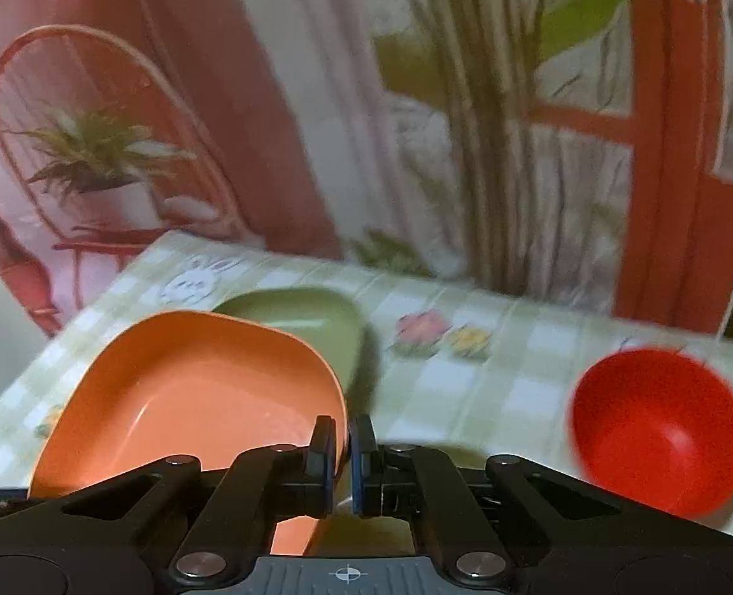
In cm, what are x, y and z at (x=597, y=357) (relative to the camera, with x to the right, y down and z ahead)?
(17.6, 4.4, 32.9)

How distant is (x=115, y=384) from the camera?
189mm

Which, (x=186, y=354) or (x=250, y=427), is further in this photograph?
(x=186, y=354)

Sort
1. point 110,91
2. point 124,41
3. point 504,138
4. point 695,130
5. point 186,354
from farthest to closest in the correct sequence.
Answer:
point 110,91 > point 124,41 > point 504,138 > point 695,130 > point 186,354

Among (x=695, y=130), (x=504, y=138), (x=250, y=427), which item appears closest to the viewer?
(x=250, y=427)

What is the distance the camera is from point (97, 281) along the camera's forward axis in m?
0.74

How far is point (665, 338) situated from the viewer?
333 mm

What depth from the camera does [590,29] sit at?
0.25 meters

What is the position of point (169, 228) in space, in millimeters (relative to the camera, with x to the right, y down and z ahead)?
(-271, -98, 616)

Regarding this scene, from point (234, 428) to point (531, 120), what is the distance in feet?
0.94

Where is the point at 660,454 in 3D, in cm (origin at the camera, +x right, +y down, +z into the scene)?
(19.0, 9.8, 25.0)

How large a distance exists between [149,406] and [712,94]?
37.5cm

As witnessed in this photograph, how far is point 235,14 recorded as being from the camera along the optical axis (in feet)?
1.10

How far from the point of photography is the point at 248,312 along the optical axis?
16.01 inches

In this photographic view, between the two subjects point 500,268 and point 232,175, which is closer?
point 500,268

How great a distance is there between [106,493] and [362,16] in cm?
34.3

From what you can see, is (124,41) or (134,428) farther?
(124,41)

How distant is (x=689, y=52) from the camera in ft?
0.73

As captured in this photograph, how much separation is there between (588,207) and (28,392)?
22.01 inches

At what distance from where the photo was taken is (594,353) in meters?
0.33

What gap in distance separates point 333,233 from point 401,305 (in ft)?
0.45

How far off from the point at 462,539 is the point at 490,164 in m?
0.34

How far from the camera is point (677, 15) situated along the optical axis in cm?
21.1
